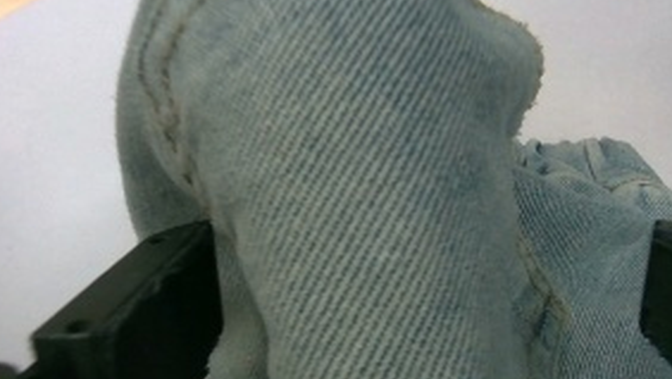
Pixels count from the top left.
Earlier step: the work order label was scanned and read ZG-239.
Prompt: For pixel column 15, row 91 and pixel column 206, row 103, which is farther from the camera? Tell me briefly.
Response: Probably pixel column 15, row 91.

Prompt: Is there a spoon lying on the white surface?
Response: No, there is no spoon in view.

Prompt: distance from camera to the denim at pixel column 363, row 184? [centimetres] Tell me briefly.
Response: About 5.9 centimeters from the camera.

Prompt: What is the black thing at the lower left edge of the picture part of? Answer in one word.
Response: Gripper

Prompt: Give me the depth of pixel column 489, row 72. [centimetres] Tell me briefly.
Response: 7.2 centimeters or so.

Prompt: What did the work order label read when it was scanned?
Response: The work order label read ZG-239.

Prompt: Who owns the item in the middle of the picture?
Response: Can't tell from a photo.

